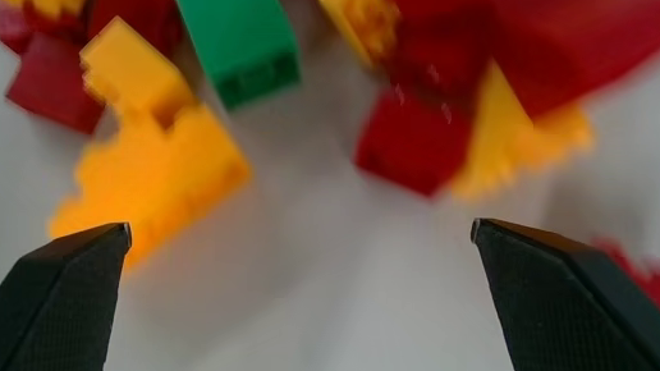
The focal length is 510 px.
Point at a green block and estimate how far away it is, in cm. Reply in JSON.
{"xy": [238, 26], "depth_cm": 15.0}
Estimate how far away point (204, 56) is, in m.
0.15
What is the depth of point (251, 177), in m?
0.17
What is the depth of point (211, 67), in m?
0.15
